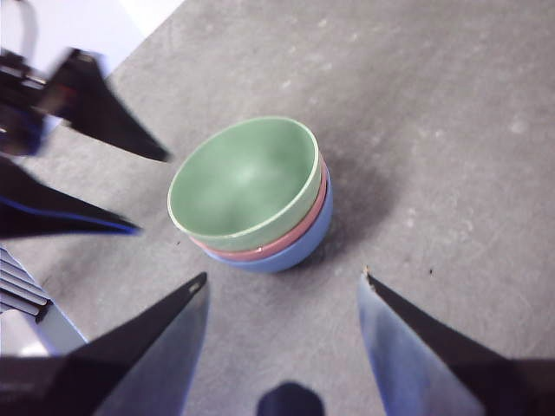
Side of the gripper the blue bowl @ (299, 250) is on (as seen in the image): right
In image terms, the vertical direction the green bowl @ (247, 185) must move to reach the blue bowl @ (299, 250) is down.
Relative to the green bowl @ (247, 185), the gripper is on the right.
